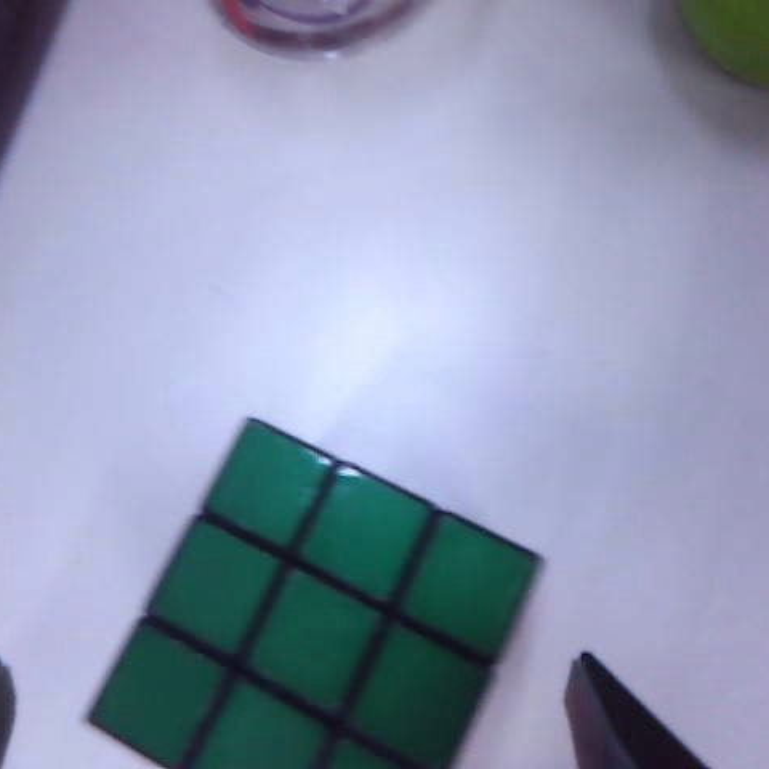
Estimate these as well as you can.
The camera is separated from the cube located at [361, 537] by 13cm.
